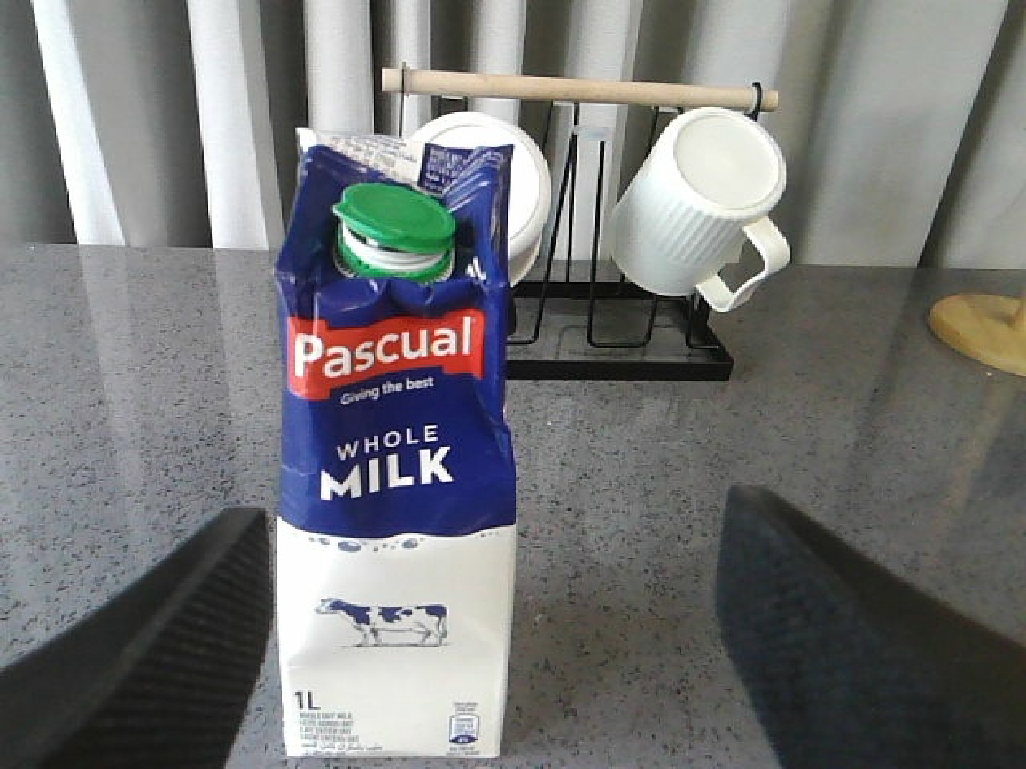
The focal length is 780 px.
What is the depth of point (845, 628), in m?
0.08
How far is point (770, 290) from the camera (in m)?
0.66
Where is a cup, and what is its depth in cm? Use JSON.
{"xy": [710, 180], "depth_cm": 43.3}
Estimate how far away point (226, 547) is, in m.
0.09
